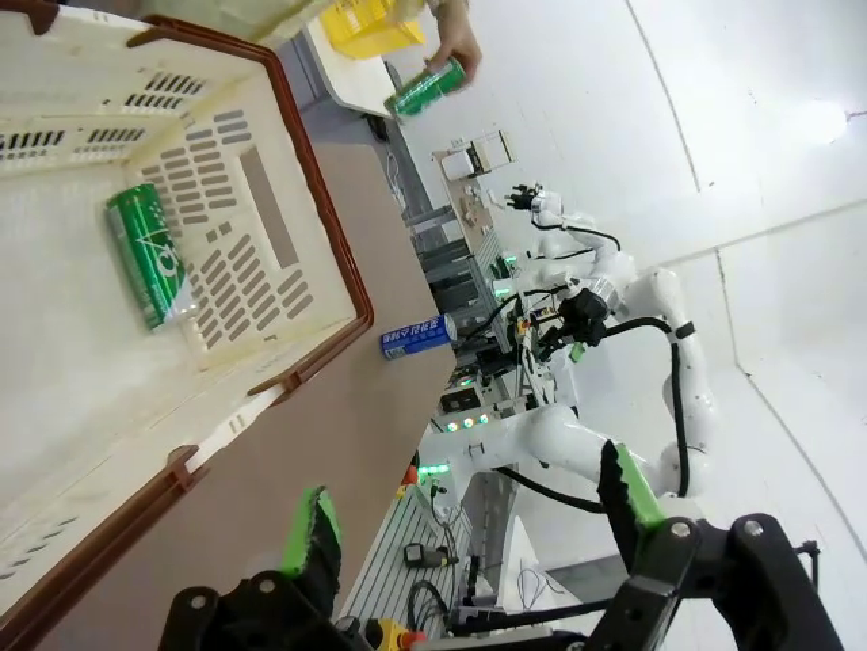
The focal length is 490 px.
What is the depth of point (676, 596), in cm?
7.1
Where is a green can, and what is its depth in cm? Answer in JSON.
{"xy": [137, 217], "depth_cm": 36.8}
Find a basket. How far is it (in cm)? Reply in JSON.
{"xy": [118, 410], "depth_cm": 34.9}
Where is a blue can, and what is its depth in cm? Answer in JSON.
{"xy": [426, 335], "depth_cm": 85.7}
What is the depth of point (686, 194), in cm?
374.4
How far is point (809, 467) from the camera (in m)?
2.623
